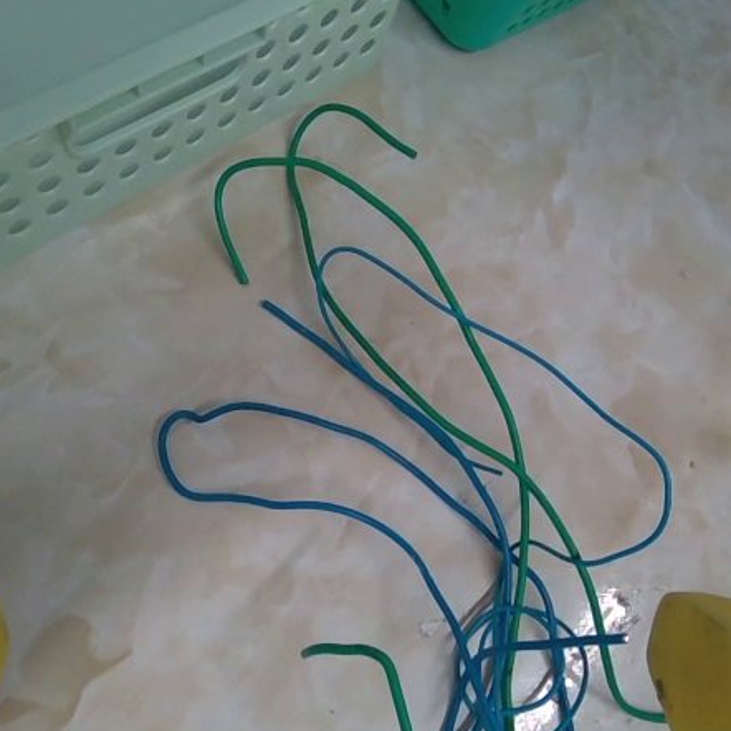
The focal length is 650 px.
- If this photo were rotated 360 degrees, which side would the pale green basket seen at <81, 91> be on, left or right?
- left
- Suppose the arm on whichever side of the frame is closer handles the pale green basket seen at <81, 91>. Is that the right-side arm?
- no
